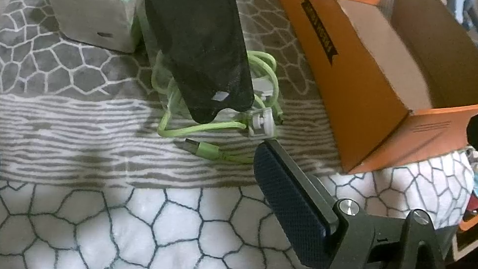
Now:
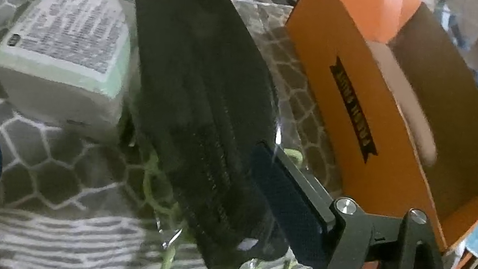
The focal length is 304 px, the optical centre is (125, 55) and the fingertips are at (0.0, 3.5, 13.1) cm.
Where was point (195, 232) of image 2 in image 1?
[182, 90]
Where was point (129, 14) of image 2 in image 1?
out of view
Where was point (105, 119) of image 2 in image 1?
[122, 23]
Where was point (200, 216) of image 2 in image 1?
[185, 79]
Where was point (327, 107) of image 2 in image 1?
[304, 38]
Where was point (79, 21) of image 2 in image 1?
out of view
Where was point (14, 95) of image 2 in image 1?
[62, 20]
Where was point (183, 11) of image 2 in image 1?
out of view
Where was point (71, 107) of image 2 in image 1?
[99, 19]
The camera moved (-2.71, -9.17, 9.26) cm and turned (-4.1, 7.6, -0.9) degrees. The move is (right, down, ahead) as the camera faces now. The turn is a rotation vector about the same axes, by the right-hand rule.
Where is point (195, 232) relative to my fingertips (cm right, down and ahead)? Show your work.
Same point in image 1: (182, 90)
Lens distortion: too large to triangulate
Estimated depth ≈ 14.8 cm
Right of the camera ≈ 4.0 cm
Down from the camera ≈ 10.0 cm
Offset = (right, down, depth) − fingertips = (4.0, 10.0, 14.8) − (0.0, 3.5, 13.1) = (4.0, 6.5, 1.7) cm
Is that point where the fingertips would close? no
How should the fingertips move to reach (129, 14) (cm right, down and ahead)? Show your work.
Same point in image 1: out of view, so can't triangulate
Estimated depth ≈ 20.6 cm
Right of the camera = (x − centre x) × depth ÷ focal length = (129 − 125) × 20.6 ÷ 304 = 0.3 cm
Down from the camera = (y − centre y) × depth ÷ focal length = (14 − 55) × 20.6 ÷ 304 = -2.8 cm
Offset = (right, down, depth) − fingertips = (0.3, -2.8, 20.6) − (0.0, 3.5, 13.1) = (0.3, -6.3, 7.5) cm
Is that point where the fingertips would close? no
